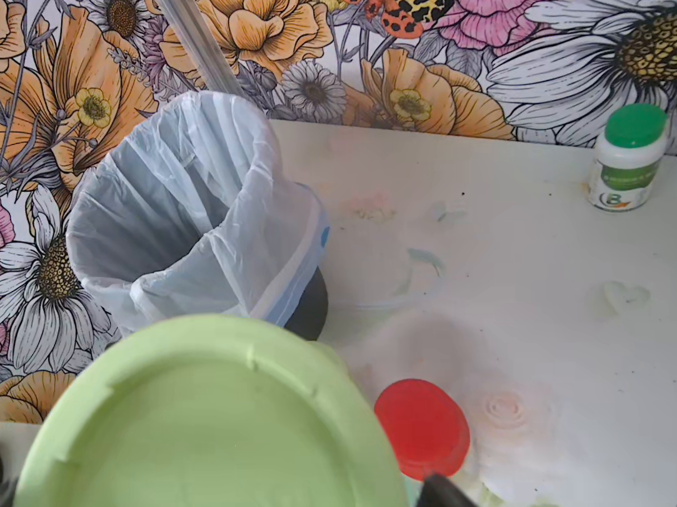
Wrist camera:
Operator: What's the depth to the spot at pixel (468, 44)?
A: 0.561 meters
B: 1.514 meters
C: 0.922 meters
Robot: A
Operator: How much distance lies between the spot at pixel (15, 467) and the spot at pixel (566, 142), point to point?
A: 1.367 meters
B: 2.815 meters
C: 0.664 meters
Robot: C
Operator: What distance is the spot at pixel (566, 142) from the camera at?
A: 1.362 meters
B: 0.922 meters
C: 0.624 meters
Robot: C
